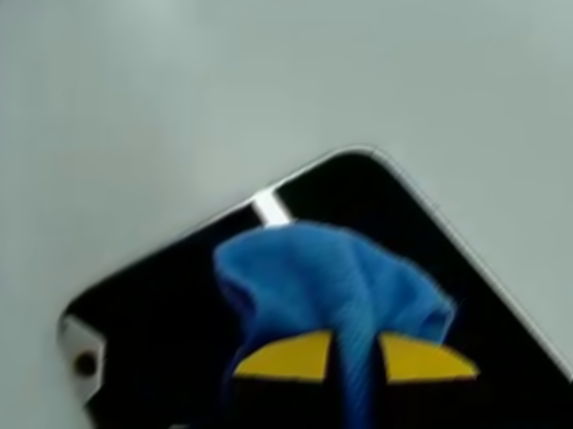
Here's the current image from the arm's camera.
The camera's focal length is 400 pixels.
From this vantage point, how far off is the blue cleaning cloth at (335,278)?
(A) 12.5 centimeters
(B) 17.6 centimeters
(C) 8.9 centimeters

(A) 12.5 centimeters

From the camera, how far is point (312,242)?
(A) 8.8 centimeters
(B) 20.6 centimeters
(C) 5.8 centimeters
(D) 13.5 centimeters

(D) 13.5 centimeters

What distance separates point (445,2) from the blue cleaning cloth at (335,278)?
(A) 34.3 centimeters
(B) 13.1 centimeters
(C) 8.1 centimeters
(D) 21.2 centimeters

(D) 21.2 centimeters

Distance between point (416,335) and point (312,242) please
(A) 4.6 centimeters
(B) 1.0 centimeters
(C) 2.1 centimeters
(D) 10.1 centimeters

(A) 4.6 centimeters

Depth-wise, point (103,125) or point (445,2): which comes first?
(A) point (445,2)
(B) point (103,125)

(B) point (103,125)

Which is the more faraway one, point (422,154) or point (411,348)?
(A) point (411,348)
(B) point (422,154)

(B) point (422,154)

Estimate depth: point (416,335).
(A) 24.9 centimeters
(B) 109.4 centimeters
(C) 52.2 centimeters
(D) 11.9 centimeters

(D) 11.9 centimeters

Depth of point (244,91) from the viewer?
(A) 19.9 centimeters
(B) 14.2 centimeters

(A) 19.9 centimeters

